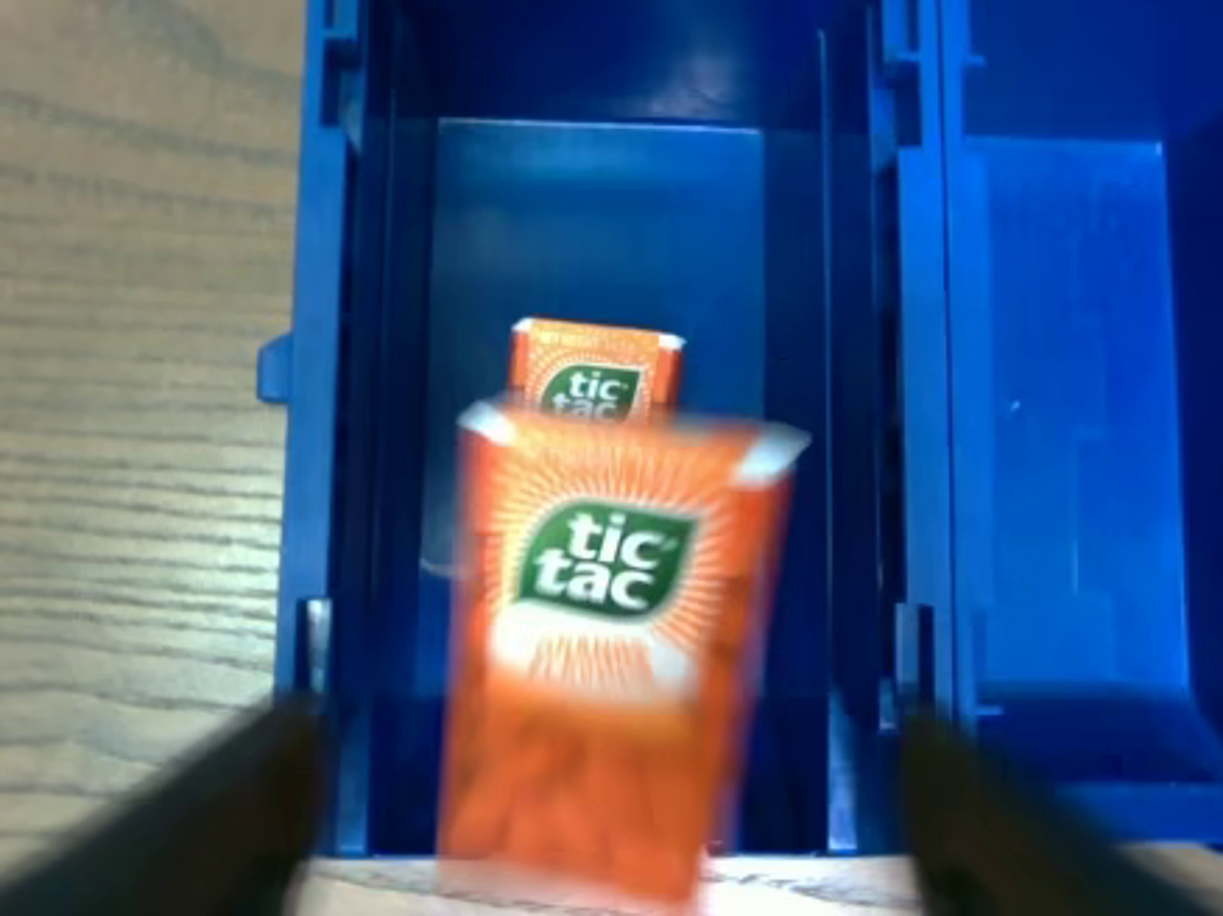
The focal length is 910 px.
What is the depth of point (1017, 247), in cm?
21.9
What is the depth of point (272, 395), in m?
0.133
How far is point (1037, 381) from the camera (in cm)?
21.7
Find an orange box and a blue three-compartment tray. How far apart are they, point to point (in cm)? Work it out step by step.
Orange box: pixel (593, 372), depth ≈ 18.6 cm
Blue three-compartment tray: pixel (1034, 174), depth ≈ 22.0 cm
Difference across the image ≈ 11.9 cm
Depth difference = 22.0 − 18.6 = 3.4 cm
Total distance = √(difference across the image² + depth difference²) = √(11.9² + 3.4²) = 12.4 cm
